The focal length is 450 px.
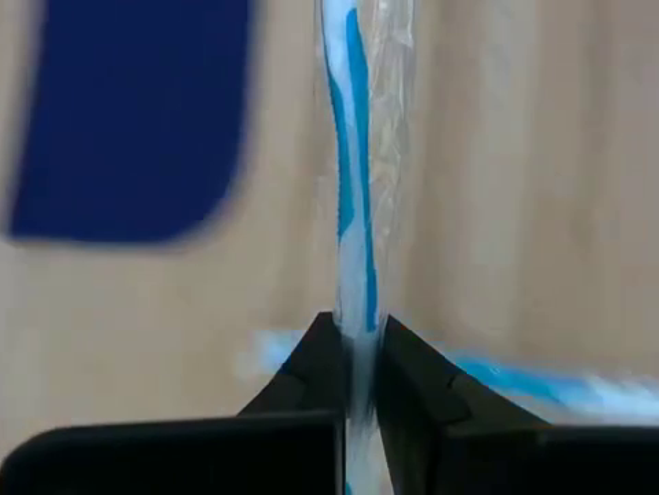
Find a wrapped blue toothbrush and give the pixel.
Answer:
(352, 164)

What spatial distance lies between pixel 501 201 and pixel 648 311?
7.2 cm

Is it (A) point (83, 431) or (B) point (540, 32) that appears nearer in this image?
(A) point (83, 431)

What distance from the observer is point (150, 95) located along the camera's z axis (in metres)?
0.18

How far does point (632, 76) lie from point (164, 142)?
19.7 cm

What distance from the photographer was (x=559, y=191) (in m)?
0.18

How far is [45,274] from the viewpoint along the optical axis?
0.17 m

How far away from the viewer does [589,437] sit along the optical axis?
0.04 m

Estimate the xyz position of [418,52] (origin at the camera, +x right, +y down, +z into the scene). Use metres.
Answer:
(0.037, -0.081, 0.188)

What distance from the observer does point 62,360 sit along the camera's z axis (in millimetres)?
170

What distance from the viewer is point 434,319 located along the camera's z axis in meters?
0.18

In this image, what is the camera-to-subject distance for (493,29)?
0.19 meters

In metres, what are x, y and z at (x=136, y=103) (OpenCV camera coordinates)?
(-0.079, -0.059, 0.180)

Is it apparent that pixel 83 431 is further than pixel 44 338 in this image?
No

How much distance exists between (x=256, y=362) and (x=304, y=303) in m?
0.03

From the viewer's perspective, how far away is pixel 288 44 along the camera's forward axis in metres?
0.19

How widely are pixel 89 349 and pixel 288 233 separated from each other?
91 mm
